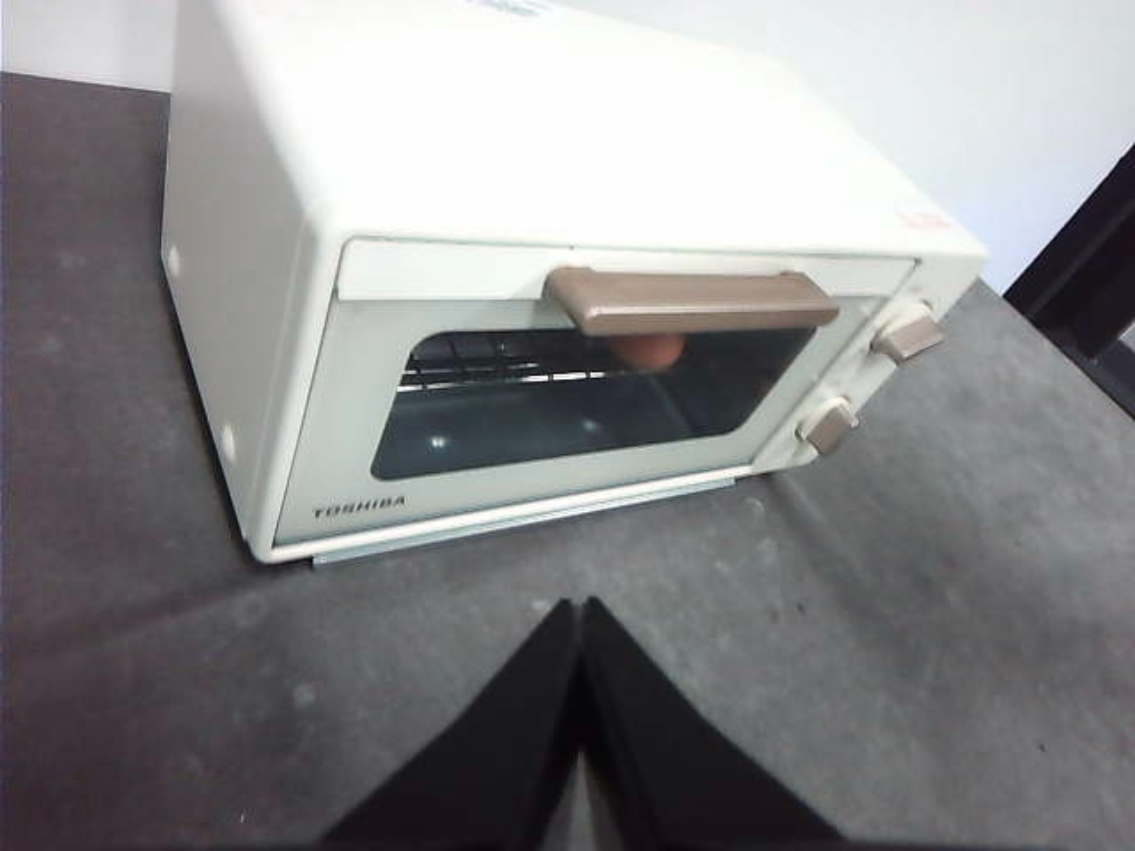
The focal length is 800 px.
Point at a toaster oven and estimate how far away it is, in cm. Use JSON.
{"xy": [515, 261], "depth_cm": 27.2}
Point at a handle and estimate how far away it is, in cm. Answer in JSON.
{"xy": [609, 302], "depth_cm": 28.0}
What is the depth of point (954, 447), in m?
0.700
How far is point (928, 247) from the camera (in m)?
0.397
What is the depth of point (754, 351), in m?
0.410
